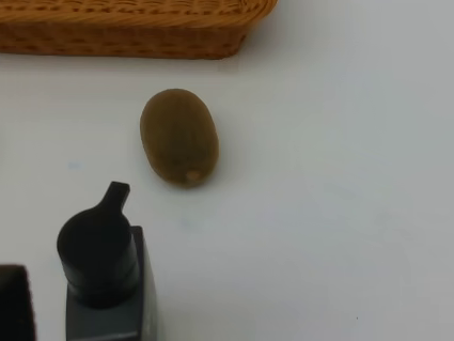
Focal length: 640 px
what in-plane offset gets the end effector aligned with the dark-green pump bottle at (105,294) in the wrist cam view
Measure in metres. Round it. 0.07 m to the left, 0.10 m down.
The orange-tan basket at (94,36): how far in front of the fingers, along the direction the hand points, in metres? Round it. ~0.42 m.
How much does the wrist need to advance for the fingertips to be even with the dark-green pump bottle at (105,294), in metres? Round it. ~0.13 m.
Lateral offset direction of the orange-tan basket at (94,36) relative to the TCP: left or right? Left.
